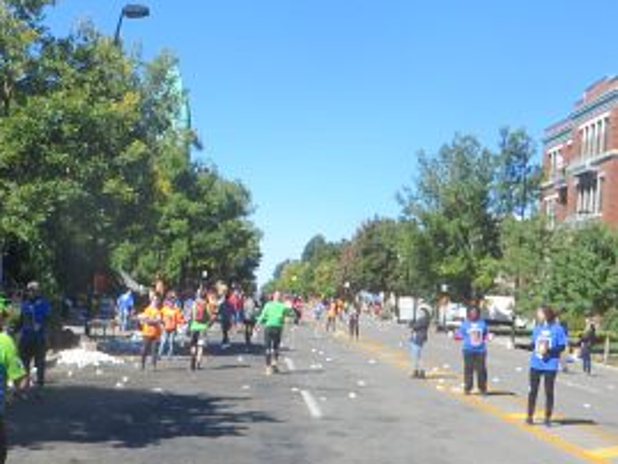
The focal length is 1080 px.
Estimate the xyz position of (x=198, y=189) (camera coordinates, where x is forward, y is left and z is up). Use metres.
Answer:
(58.96, 6.06, 2.32)

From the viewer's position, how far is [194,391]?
750 inches

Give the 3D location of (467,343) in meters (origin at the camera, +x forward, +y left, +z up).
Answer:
(20.21, -2.87, -2.05)

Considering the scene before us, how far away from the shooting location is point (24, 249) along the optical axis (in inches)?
904

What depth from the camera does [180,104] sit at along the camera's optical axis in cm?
3742

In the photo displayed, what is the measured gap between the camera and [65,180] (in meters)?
20.0

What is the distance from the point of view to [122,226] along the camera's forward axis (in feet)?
88.2

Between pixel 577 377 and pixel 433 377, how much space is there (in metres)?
7.69

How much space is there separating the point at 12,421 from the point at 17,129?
6.74 meters

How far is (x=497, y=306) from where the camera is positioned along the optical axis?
7701 centimetres

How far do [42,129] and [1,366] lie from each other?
1373cm

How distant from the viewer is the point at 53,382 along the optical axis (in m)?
19.9

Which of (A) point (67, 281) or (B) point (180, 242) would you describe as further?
(B) point (180, 242)

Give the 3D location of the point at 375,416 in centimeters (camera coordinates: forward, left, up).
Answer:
(1621, -97, -275)

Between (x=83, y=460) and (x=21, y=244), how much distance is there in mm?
11684

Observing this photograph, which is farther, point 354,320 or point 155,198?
point 354,320

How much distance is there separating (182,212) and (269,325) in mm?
30191

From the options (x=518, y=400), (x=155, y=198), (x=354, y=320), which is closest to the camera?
(x=518, y=400)

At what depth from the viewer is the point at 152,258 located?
163 ft

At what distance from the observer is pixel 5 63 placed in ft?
64.7

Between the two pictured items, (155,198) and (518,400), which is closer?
(518,400)

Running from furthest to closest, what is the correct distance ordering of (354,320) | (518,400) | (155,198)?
1. (354,320)
2. (155,198)
3. (518,400)

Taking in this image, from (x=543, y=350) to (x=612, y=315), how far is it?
2913cm
